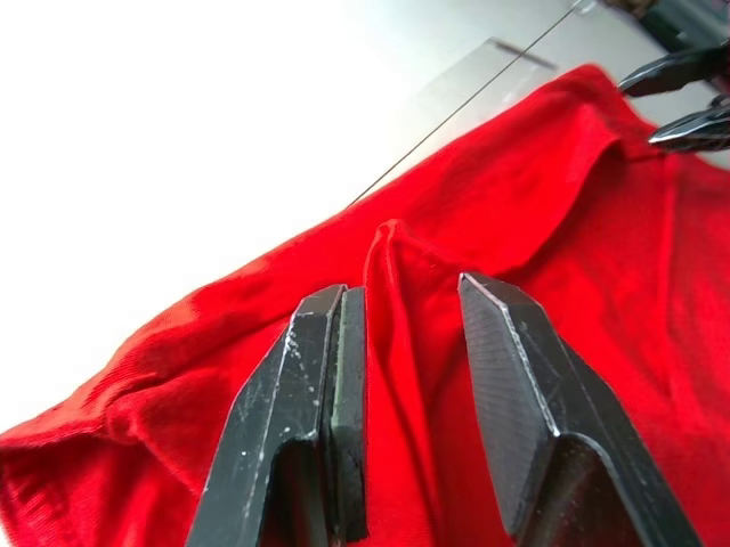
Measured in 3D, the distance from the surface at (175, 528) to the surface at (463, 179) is 0.200 m.
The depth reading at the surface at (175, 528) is 0.114 m.
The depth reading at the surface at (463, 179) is 0.242 m.
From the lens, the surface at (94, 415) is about 0.115 m away.
